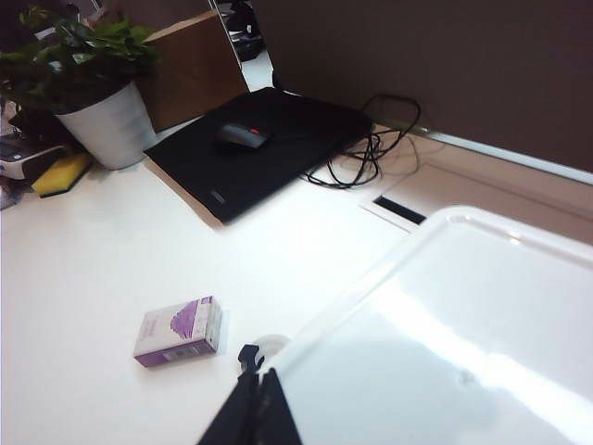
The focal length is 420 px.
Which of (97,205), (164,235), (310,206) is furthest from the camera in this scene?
(97,205)

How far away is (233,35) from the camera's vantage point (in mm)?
1325

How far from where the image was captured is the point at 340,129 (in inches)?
24.93

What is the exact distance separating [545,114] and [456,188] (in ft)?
0.38

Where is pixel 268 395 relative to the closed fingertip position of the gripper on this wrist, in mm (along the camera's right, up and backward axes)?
(2, 1, 8)

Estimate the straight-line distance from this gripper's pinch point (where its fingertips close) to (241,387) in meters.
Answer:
0.008

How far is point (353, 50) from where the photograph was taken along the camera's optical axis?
1.909 feet

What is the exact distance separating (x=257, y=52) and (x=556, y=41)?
3.186ft

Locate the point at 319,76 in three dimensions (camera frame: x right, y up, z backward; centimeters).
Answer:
(2.9, 23.8, -69.5)

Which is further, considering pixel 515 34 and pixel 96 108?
pixel 96 108

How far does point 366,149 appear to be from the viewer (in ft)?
1.93

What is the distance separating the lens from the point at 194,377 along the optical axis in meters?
0.39

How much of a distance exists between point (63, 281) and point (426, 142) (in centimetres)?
53.2

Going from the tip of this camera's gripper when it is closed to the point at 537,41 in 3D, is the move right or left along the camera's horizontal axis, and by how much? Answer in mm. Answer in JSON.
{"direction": "right", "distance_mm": 214}

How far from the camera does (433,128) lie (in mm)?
546

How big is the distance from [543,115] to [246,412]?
1.408 feet

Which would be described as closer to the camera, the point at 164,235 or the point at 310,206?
the point at 310,206

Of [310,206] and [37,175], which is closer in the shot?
[310,206]

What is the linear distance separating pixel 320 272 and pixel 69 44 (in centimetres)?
60.6

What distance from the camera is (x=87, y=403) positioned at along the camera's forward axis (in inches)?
15.81

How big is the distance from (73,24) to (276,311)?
646mm

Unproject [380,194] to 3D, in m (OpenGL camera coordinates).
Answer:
(0.097, 0.033, -0.519)

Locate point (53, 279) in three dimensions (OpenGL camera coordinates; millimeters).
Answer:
(-346, -81, -590)

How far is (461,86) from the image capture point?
467 mm

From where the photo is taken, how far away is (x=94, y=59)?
70.4cm

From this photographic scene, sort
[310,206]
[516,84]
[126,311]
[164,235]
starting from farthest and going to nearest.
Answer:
[164,235] > [310,206] > [126,311] > [516,84]

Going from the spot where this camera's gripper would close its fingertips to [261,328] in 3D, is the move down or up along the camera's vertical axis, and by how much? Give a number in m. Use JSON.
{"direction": "down", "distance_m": 0.067}
